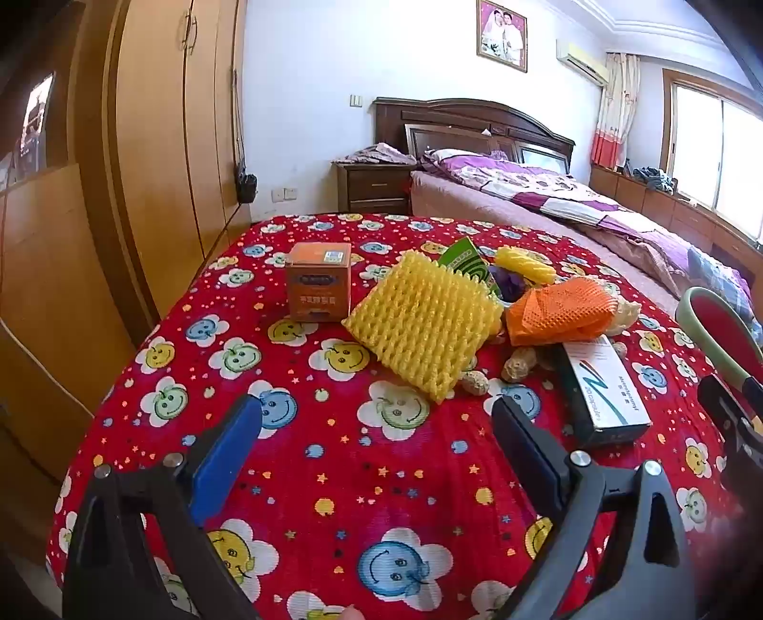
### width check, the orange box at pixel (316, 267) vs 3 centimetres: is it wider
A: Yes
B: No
A

